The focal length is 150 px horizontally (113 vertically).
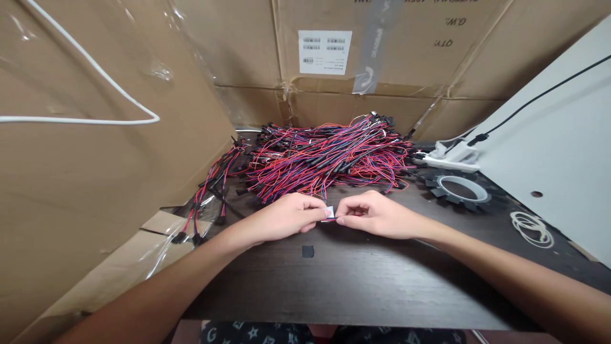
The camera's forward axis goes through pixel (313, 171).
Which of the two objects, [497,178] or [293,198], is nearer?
[293,198]

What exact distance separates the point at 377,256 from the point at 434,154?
346mm

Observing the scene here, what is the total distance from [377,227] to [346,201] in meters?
0.054

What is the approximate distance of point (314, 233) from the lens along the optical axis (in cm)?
24.4

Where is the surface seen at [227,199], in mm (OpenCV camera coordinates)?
(-173, 74, 302)

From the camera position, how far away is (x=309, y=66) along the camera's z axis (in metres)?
0.321

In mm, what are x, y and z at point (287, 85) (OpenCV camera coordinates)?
(-65, -275, 363)

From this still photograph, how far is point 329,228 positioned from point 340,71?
0.419m

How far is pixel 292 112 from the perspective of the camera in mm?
434

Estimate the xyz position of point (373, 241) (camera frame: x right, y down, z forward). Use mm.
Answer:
(93, 147, 236)

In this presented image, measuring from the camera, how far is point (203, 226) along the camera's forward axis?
255 millimetres

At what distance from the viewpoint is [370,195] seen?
0.664 feet

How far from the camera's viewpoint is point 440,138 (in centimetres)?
44.6

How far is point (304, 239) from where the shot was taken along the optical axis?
0.236m

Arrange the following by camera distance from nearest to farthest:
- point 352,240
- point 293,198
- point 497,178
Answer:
point 293,198
point 352,240
point 497,178

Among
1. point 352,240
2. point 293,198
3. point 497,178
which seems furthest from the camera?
point 497,178

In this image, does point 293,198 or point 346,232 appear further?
point 346,232

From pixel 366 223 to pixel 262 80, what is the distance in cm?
46.1

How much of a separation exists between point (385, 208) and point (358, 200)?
0.112 feet

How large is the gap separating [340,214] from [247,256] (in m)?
0.160

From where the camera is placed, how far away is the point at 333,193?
0.312m

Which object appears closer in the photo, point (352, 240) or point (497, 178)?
point (352, 240)

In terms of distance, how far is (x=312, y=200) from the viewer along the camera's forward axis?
0.706 ft
